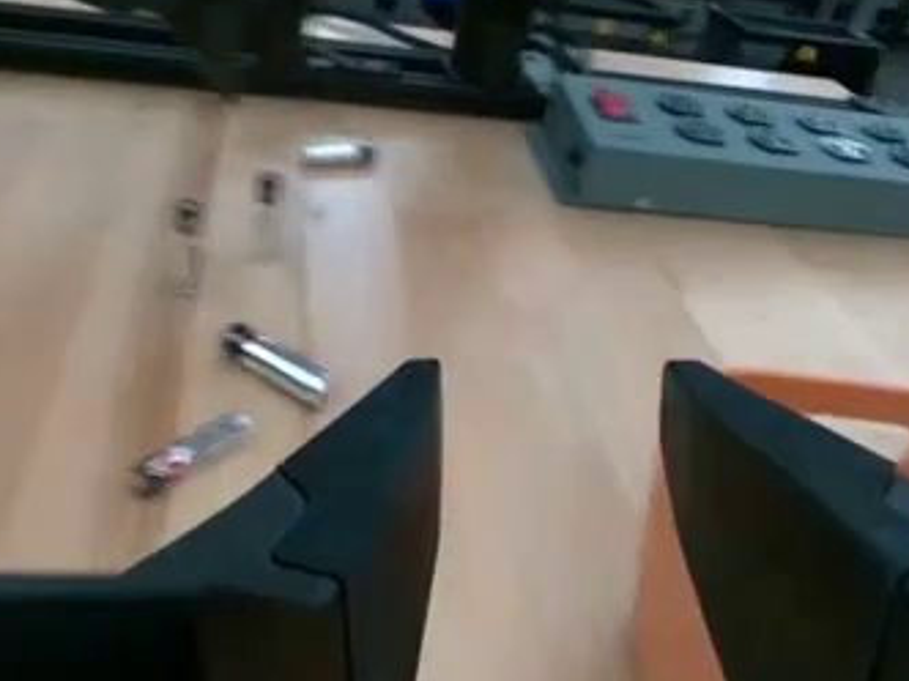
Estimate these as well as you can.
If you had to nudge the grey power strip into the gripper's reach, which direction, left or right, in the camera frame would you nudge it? left
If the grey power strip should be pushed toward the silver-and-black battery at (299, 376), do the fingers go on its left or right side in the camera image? right
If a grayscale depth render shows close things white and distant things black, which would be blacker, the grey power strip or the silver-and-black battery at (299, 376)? the grey power strip
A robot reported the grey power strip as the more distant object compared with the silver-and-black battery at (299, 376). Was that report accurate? yes
